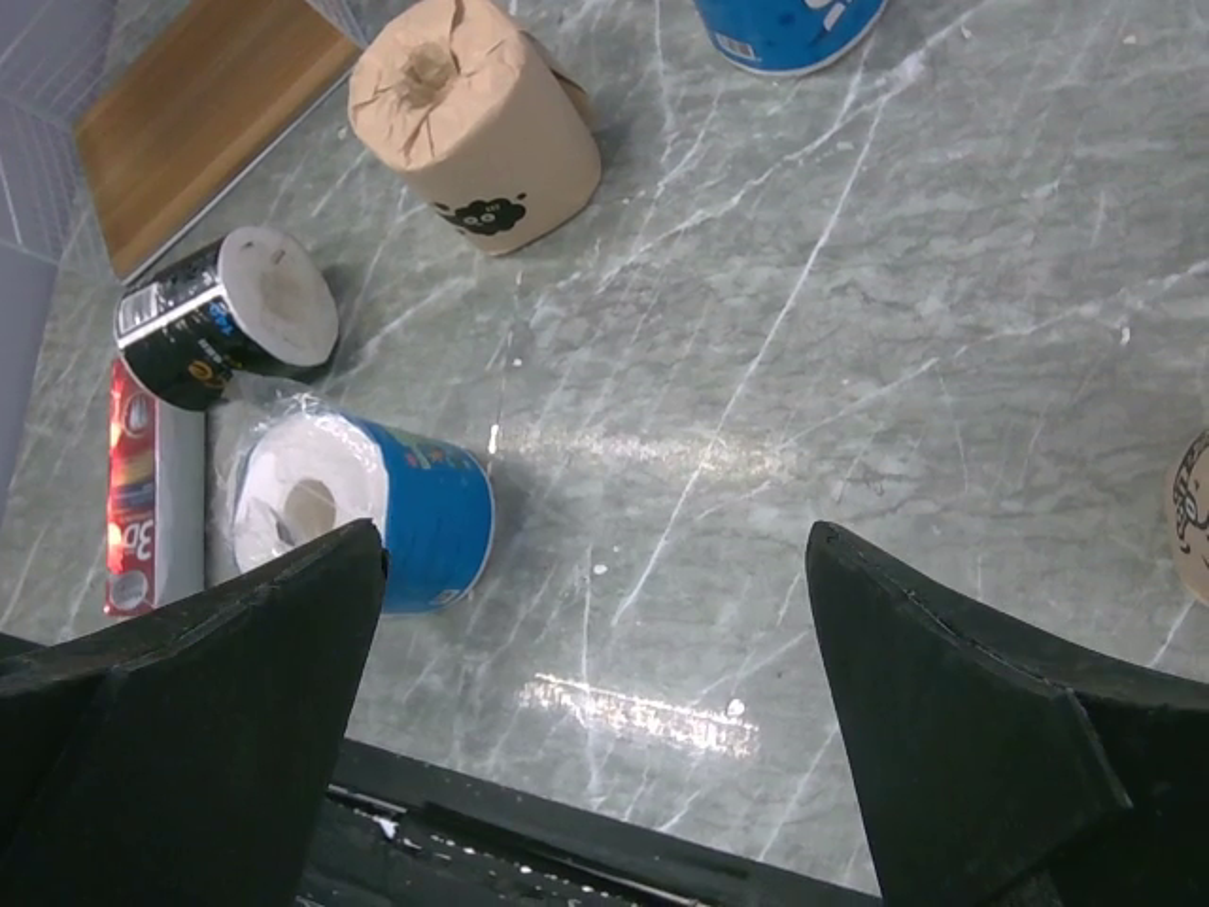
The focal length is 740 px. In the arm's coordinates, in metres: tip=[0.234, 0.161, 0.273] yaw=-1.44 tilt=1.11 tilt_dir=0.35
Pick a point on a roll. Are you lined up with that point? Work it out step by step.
Roll: pixel (322, 471)
Where the gripper would land if lowered vertically: (818, 573)
Offset right in the picture ≈ -0.232 m
Offset up in the picture ≈ 0.051 m
Picture right, in the arm's axes = (cos(yaw), sin(yaw)) = (cos(-1.44), sin(-1.44)) = (0.130, -0.991)
Picture up, in the arm's axes = (-sin(yaw), cos(yaw)) = (0.991, 0.130)
Move = offset right × picture right + offset up × picture up = -0.232 × (0.130, -0.991) + 0.051 × (0.991, 0.130) = (0.020, 0.237) m
New position = tip + move = (0.234, 0.161) + (0.020, 0.237) = (0.254, 0.398) m
Length of the move = √(0.020² + 0.237²) = 0.238 m
Lined up (within 0.02 m)? 0.238 ≥ 0.02, so no
